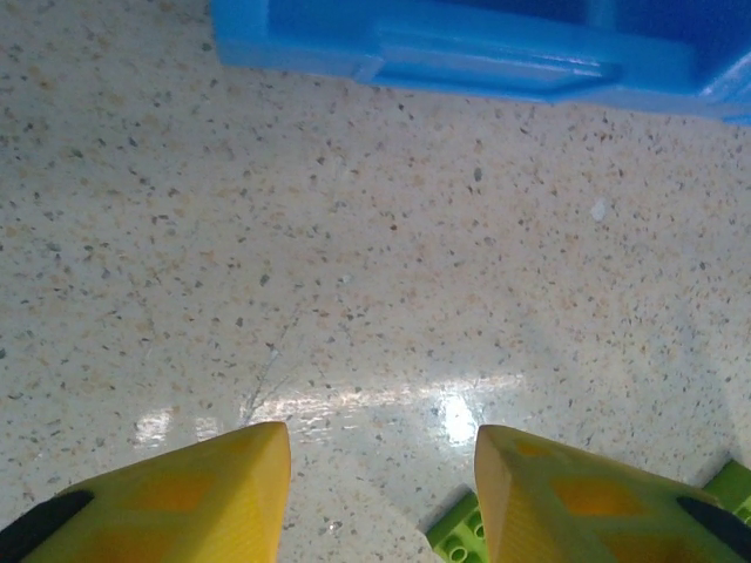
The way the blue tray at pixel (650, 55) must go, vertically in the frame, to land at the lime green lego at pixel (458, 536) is down.
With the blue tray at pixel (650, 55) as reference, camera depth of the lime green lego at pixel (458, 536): farther.
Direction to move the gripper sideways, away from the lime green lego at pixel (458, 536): left.
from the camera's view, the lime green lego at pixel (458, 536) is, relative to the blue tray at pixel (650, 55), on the left.
